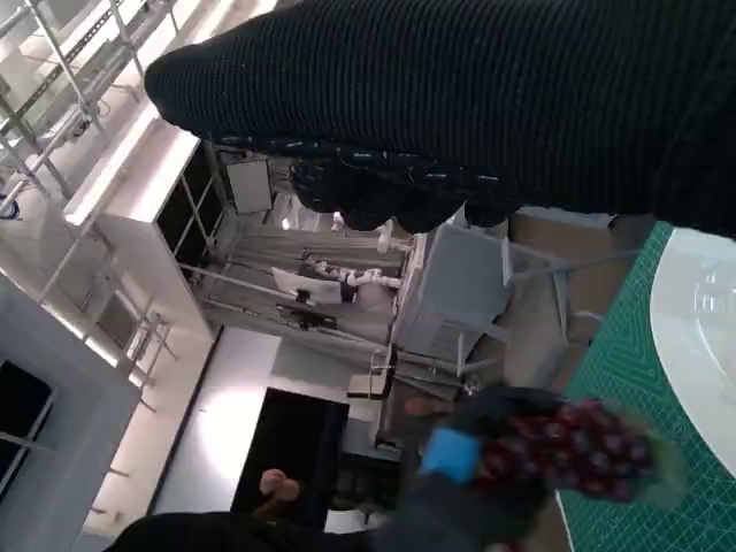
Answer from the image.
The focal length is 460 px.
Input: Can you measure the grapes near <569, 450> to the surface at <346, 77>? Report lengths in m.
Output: About 0.213 m apart.
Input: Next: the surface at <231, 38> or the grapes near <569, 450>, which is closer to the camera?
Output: The surface at <231, 38> sits closer.
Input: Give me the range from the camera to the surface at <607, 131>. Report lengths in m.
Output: I'd say 0.069 m.
